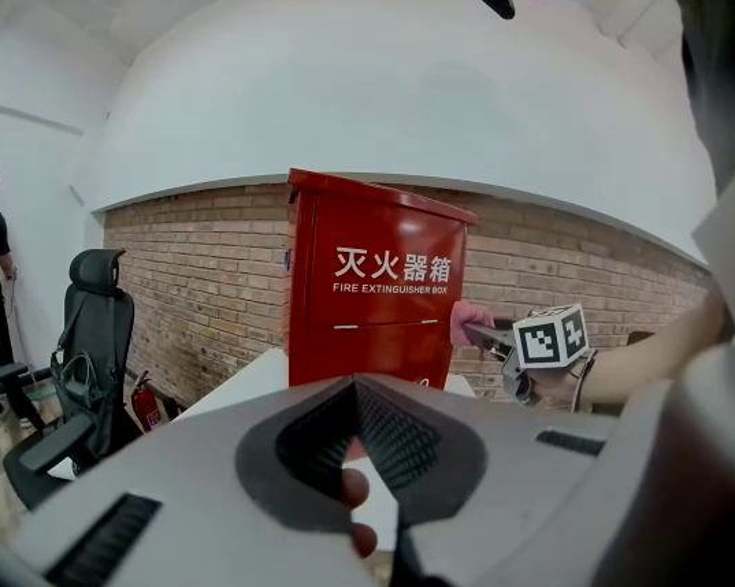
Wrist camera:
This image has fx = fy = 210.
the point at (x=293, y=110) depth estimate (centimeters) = 55
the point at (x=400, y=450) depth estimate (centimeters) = 8
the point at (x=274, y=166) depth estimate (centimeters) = 59
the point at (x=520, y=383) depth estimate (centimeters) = 27
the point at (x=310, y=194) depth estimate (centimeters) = 26
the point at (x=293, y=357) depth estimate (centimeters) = 29
